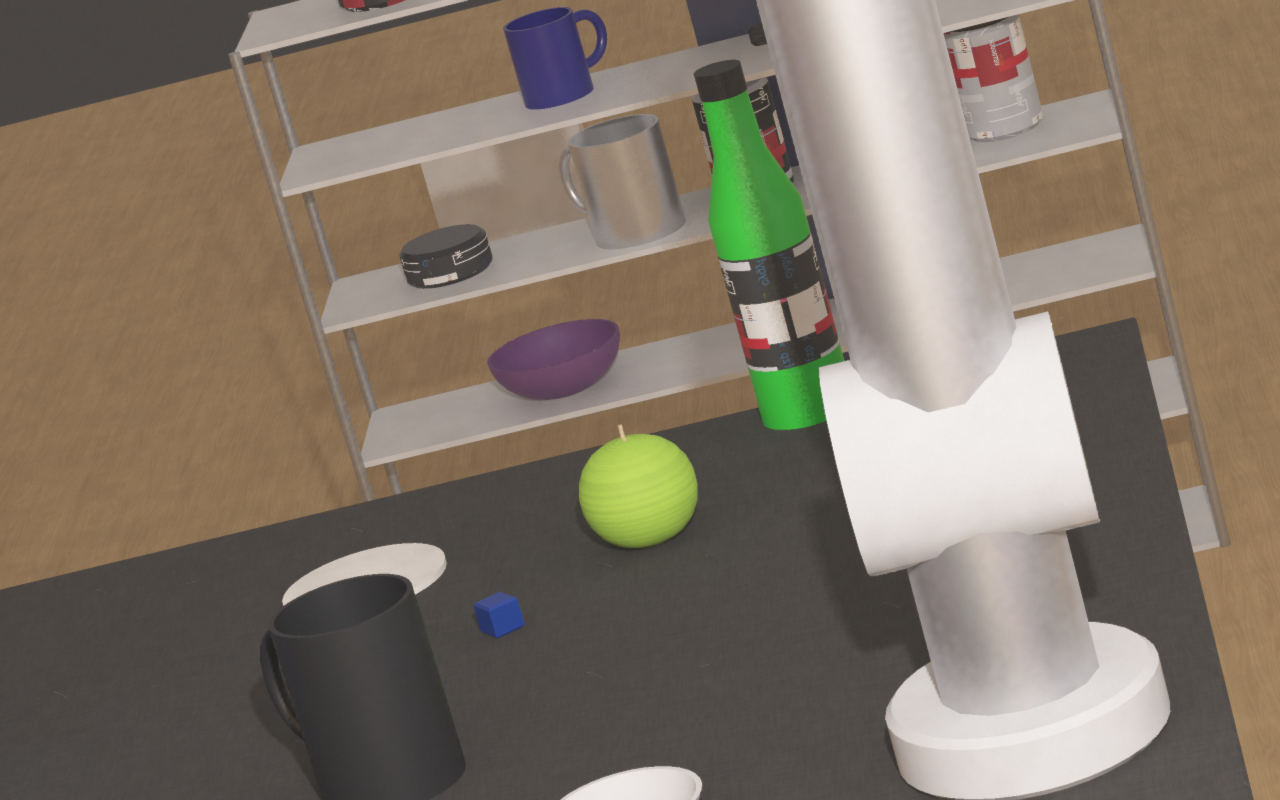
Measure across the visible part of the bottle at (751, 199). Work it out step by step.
Physical span ≈ 23.7 cm
Edge pixels: (715, 62), (812, 424)
Span in pixels = √((812 - 715)² + (424 - 62)²) = 375 px
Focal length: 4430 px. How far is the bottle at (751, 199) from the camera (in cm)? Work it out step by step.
Distance from the camera = focal length · physical span / span in pixels = 4430 · 23.7 / 375 = 280.0 cm
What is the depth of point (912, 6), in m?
2.085
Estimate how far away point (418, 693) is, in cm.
235.7
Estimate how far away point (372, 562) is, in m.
2.739
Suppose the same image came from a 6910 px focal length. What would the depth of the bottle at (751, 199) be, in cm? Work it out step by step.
Distance from the camera = focal length · physical span / span in pixels = 6910 · 23.7 / 375 = 436.7 cm
